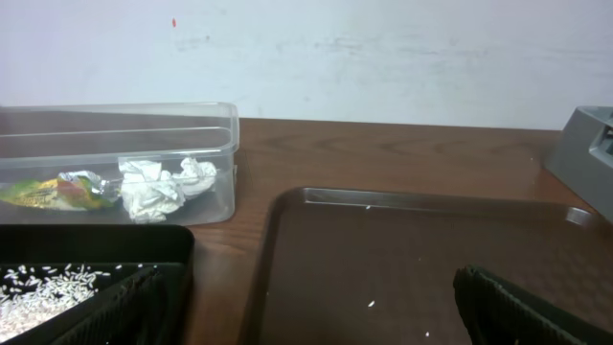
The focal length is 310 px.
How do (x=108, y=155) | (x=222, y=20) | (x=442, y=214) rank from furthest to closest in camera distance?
(x=222, y=20), (x=442, y=214), (x=108, y=155)

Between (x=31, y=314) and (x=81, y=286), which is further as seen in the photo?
(x=81, y=286)

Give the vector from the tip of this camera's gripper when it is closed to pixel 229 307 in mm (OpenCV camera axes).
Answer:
(-67, 81, 170)

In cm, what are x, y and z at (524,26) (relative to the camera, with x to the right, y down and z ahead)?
(37.1, -25.3, 53.0)

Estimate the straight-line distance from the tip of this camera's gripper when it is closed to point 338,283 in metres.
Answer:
0.207

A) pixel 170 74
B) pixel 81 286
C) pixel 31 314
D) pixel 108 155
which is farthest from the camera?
pixel 170 74

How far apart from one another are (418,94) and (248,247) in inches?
17.35

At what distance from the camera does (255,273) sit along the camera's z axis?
294 millimetres

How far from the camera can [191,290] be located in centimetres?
27.7

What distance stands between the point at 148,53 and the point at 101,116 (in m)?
0.185

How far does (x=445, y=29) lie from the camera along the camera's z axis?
0.530 metres

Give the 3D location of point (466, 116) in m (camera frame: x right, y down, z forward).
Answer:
(0.313, -0.112, 0.614)

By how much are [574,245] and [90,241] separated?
0.506 m

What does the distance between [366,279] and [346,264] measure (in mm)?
25

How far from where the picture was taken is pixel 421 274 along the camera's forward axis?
302 mm

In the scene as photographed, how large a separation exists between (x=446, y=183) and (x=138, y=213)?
1.306 feet

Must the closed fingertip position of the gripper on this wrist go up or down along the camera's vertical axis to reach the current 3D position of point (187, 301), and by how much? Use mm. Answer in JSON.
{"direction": "down", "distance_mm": 77}

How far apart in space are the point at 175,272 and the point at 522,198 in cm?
44.2

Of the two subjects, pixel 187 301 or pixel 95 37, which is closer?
pixel 187 301

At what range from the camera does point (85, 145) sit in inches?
16.83

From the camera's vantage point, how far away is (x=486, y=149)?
0.546 meters

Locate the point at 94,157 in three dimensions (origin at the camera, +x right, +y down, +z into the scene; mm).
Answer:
(-206, -15, 296)

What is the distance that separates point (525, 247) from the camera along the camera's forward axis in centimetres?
34.1

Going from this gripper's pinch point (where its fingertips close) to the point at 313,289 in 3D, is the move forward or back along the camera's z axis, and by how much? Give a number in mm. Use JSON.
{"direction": "forward", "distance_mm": 186}

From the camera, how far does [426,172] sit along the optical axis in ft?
1.547

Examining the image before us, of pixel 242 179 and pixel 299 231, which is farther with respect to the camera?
pixel 242 179

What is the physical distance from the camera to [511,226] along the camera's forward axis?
14.59 inches
